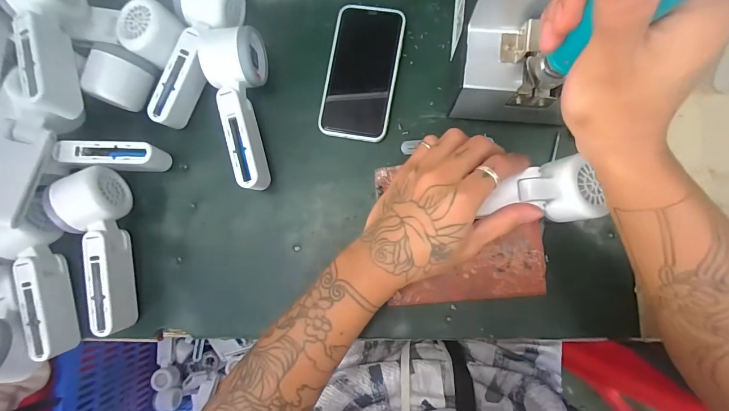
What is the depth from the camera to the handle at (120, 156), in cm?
37.0
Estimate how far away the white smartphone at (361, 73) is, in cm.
37.8
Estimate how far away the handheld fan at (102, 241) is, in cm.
35.7
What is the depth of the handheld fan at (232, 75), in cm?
35.9
